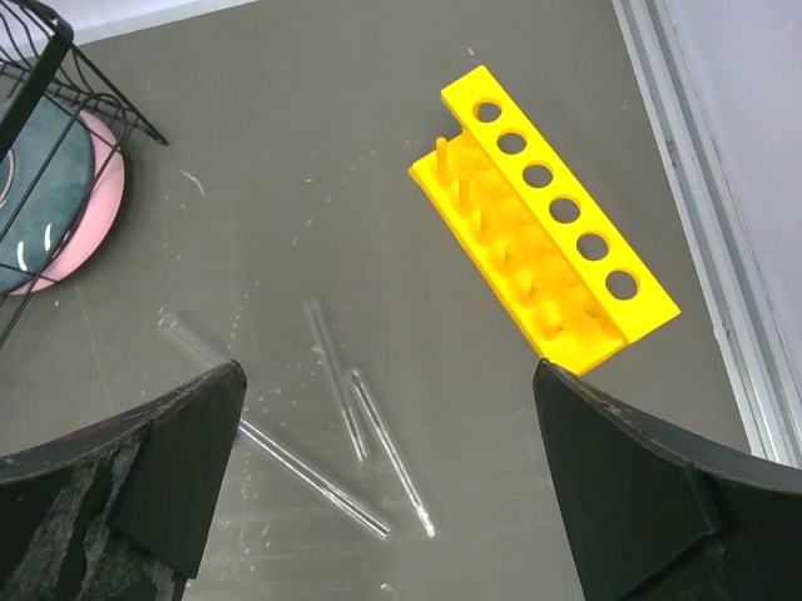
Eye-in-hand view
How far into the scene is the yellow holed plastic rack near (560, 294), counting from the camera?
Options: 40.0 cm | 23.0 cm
40.0 cm
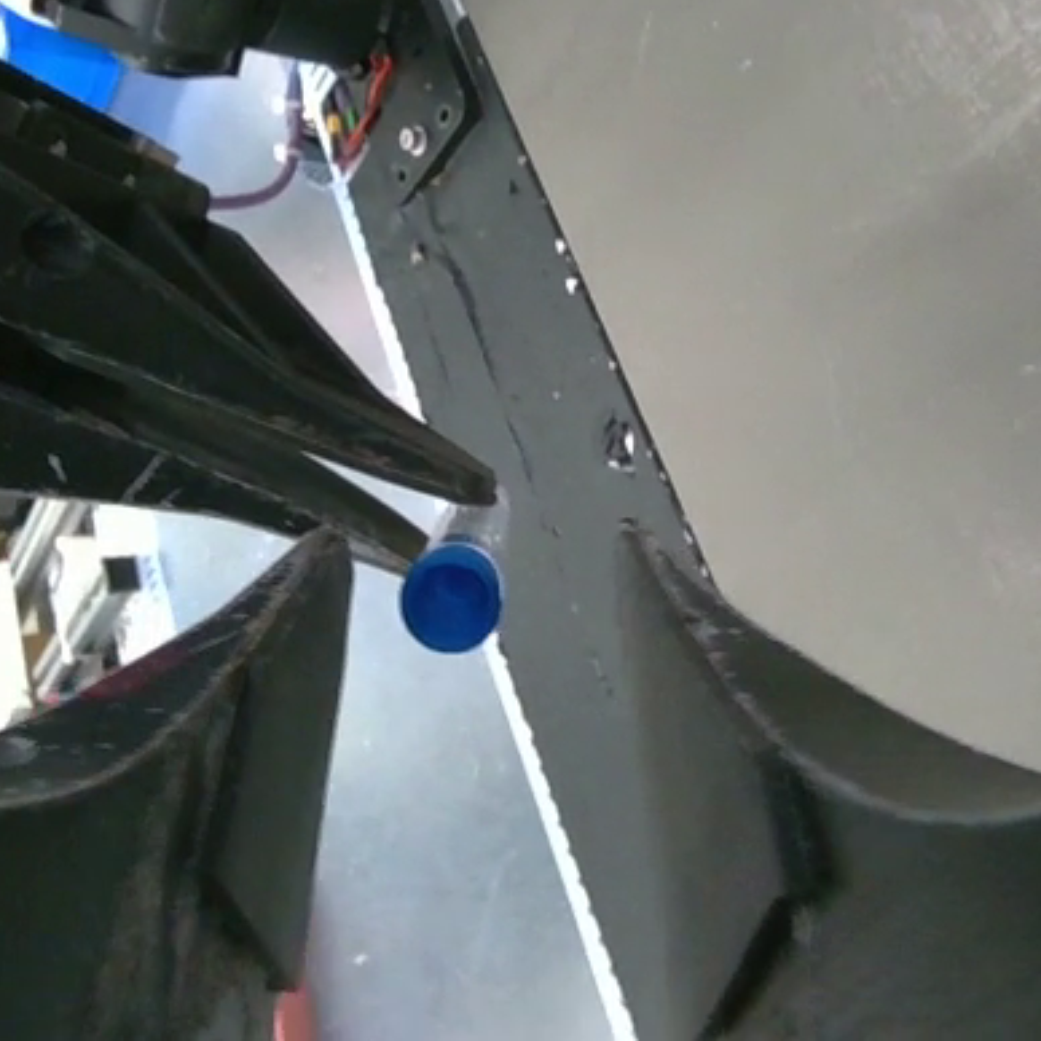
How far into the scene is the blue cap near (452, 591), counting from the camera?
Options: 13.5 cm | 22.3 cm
13.5 cm
